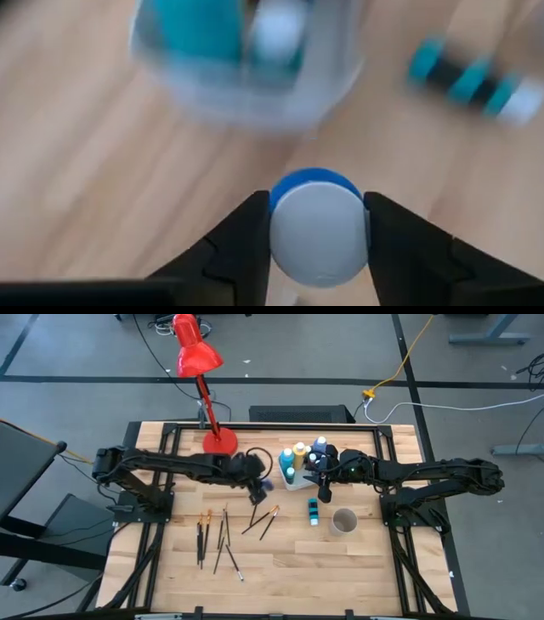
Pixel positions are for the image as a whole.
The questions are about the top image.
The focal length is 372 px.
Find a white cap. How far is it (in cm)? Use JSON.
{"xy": [315, 229], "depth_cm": 9.3}
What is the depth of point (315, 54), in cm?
31.0
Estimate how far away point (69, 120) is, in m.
0.28
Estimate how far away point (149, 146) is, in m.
0.28
